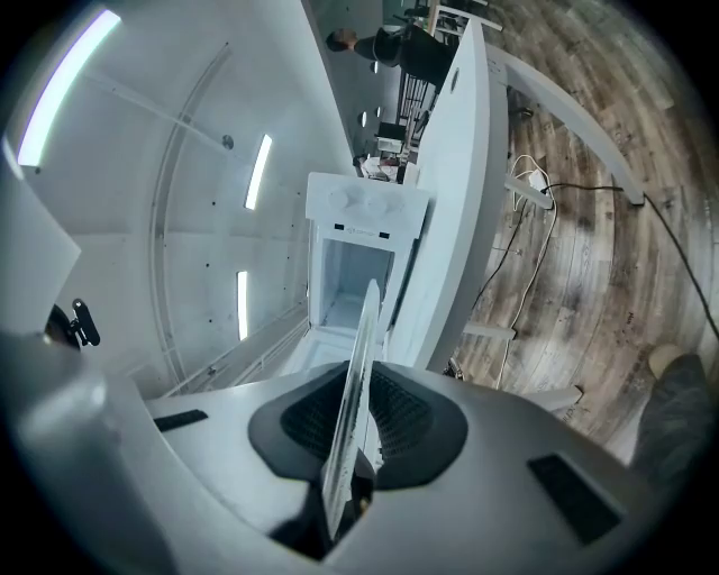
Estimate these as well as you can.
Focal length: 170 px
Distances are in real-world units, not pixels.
Determine the distance from the point at (224, 289) to the point at (469, 238). Roughly is fine. -> ~3890 mm
How far is the point at (224, 289) from where the picture was taken? Roughly is fine. -> ~2829 mm
What's the spatial distance between the point at (401, 237) and the point at (452, 237)? Roughly is fine. -> ~166 mm
Ranking the point at (452, 237) and the point at (428, 180) by distance from the camera, which comes out farther? -> The point at (428, 180)
Give me the range from the camera to the point at (469, 238). Roughly is fine. -> ~183 mm
